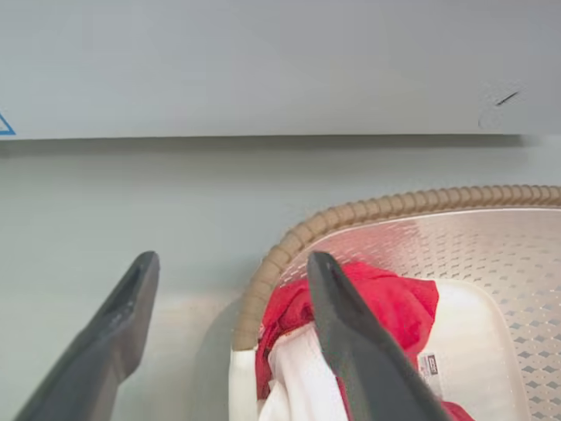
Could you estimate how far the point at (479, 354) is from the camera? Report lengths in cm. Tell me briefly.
Somewhere near 28.7 centimetres.
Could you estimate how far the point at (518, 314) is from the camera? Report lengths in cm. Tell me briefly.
Somewhere near 28.6 centimetres.
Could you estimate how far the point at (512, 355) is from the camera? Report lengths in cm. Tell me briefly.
Somewhere near 28.6 centimetres.
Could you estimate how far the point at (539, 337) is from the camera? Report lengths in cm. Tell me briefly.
Somewhere near 27.3 centimetres.
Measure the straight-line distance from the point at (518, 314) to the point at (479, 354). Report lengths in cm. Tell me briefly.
Roughly 4.0 centimetres.
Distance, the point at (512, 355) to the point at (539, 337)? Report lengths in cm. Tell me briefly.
They're about 2.5 centimetres apart.
